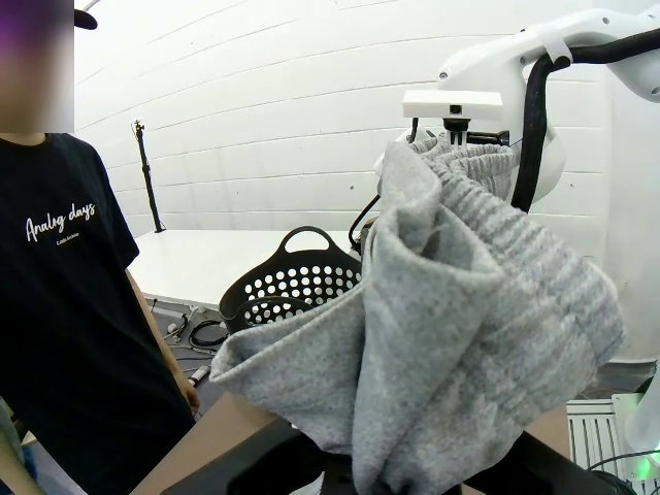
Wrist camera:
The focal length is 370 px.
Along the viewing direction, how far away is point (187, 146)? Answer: approx. 207.2cm
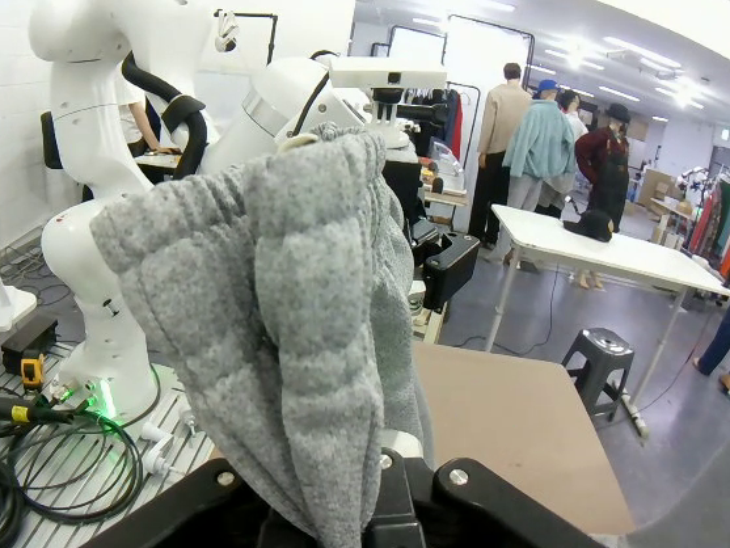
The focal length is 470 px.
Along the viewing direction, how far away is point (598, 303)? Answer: approx. 366.2cm
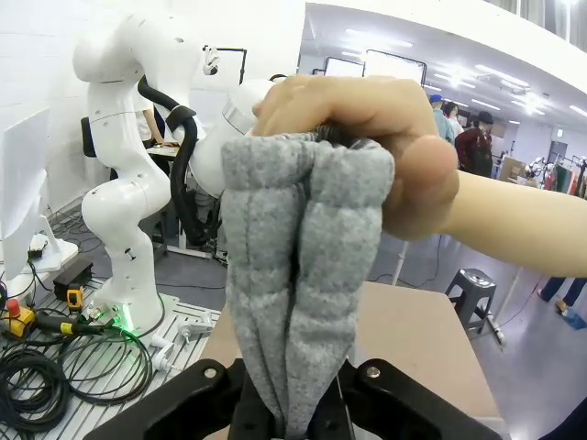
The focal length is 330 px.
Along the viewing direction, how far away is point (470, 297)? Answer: approx. 198.8cm
